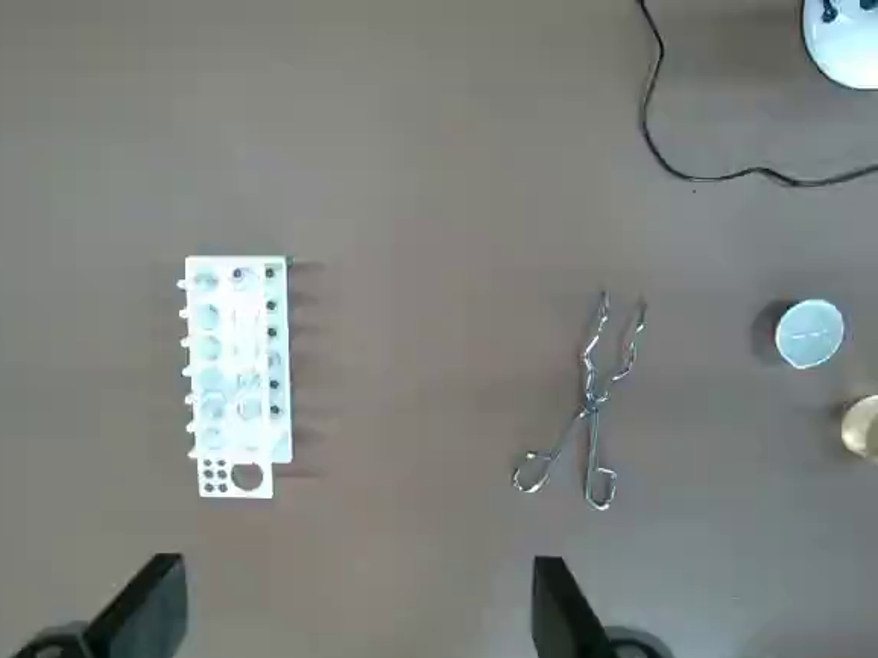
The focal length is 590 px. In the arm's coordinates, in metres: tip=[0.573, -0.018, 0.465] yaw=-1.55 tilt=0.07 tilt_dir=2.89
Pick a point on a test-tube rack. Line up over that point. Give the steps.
Test-tube rack: at (237, 379)
Going straight down, the gripper lands at: (402, 335)
Offset right in the picture ≈ -0.147 m
Offset up in the picture ≈ -0.027 m
Picture right, in the arm's axes = (cos(yaw), sin(yaw)) = (cos(-1.55), sin(-1.55)) = (0.021, -1.000)
Picture up, in the arm's axes = (-sin(yaw), cos(yaw)) = (1.000, 0.021)
Move = offset right × picture right + offset up × picture up = -0.147 × (0.021, -1.000) + (-0.027) × (1.000, 0.021) = (-0.030, 0.146) m
New position = tip + move = (0.573, -0.018) + (-0.030, 0.146) = (0.543, 0.128) m
Length of the move = √((-0.030)² + 0.146²) = 0.149 m
Already lined up (within 0.02 m)? 0.149 ≥ 0.02, so no
